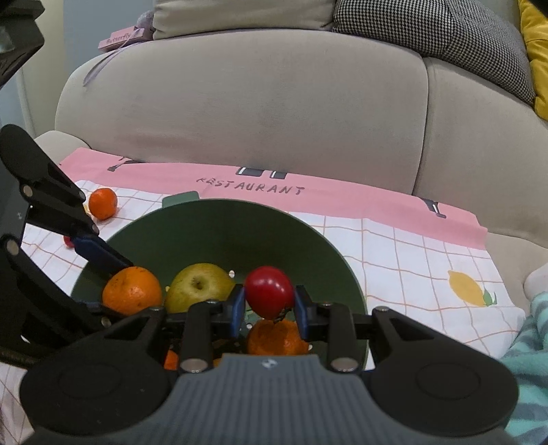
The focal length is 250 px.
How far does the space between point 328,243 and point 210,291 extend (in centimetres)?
8.7

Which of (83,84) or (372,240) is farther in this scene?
(83,84)

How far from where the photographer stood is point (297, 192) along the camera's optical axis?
0.364m

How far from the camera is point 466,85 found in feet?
1.005

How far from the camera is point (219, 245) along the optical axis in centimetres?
22.3

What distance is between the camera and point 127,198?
0.353 metres

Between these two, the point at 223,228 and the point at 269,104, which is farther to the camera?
the point at 269,104

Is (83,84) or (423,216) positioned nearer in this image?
(423,216)

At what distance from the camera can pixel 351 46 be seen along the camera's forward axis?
1.135ft

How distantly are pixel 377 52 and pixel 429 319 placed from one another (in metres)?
0.422

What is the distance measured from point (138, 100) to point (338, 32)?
1.421ft

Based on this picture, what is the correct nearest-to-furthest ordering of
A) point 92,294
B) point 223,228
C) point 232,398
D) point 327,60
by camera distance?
point 232,398
point 92,294
point 223,228
point 327,60

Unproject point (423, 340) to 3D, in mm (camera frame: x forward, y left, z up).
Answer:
(60, -44, -32)

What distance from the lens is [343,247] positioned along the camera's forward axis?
0.284 m

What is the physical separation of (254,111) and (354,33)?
0.262m

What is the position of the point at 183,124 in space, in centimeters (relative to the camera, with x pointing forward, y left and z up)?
(43.8, 16.6, 20.3)

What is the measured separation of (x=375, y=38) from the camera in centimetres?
35.4

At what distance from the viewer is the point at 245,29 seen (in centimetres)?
39.2

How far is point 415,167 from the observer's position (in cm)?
37.7

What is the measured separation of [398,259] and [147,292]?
0.264m

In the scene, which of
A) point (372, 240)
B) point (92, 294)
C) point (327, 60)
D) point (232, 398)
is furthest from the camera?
point (327, 60)

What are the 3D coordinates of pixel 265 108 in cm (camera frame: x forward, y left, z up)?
(39.9, 0.8, 20.7)

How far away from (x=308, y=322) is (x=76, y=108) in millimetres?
760
